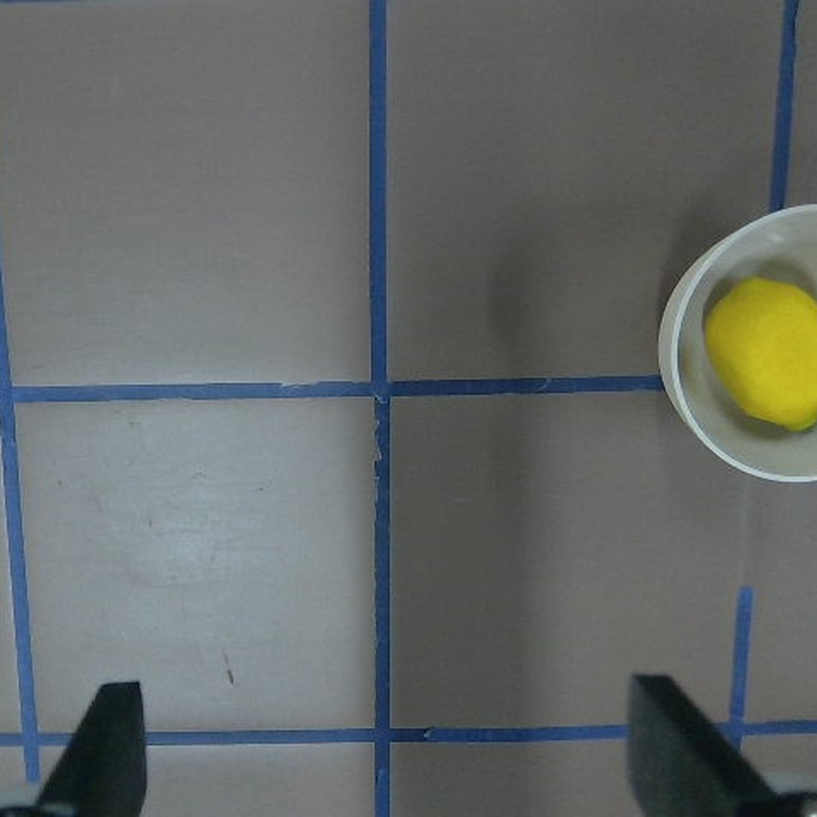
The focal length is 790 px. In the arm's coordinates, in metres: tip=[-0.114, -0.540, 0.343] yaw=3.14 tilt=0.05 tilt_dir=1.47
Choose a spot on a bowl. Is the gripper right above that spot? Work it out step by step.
Bowl: pixel (792, 240)
Where the gripper would land: (341, 417)
Offset right in the image ≈ 0.265 m
Offset up in the image ≈ 0.106 m
Image right, in the arm's axes = (cos(yaw), sin(yaw)) = (cos(3.14), sin(3.14)) = (-1.000, 0.002)
Image up, in the arm's axes = (-sin(yaw), cos(yaw)) = (-0.002, -1.000)
Move = offset right × image right + offset up × image up = 0.265 × (-1.000, 0.002) + 0.106 × (-0.002, -1.000) = (-0.265, -0.105) m
New position = tip + move = (-0.114, -0.540) + (-0.265, -0.105) = (-0.379, -0.645) m
Distance to move = √((-0.265)² + (-0.105)²) = 0.285 m
Lined up (within 0.02 m)? 0.285 ≥ 0.02, so no
